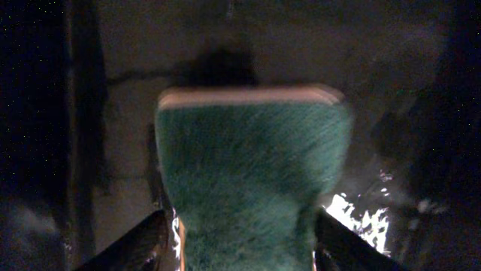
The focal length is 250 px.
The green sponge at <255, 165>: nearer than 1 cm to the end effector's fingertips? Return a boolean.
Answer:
false
